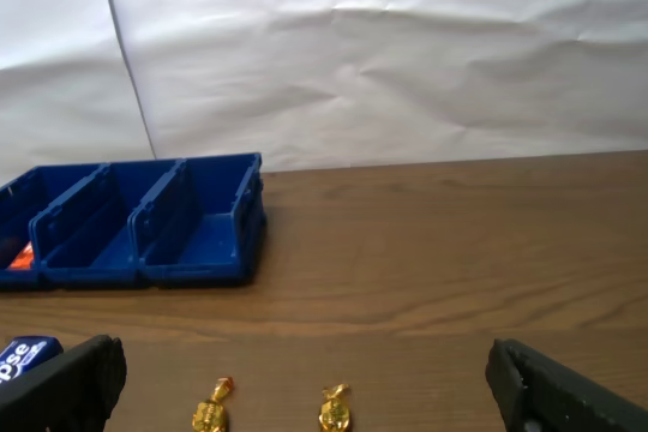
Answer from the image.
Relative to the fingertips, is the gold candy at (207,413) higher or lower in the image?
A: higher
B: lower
B
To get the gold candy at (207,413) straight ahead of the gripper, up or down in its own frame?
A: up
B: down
B
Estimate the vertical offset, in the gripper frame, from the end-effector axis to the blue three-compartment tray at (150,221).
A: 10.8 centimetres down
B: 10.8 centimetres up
A
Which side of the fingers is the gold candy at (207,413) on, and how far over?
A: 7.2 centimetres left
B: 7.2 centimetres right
A
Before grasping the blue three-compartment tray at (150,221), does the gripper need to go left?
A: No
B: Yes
B
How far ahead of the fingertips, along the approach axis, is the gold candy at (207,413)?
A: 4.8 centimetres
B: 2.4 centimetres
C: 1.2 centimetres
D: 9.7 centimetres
D
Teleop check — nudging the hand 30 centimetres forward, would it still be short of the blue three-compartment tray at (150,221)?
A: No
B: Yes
A
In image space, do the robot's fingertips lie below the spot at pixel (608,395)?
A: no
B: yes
A
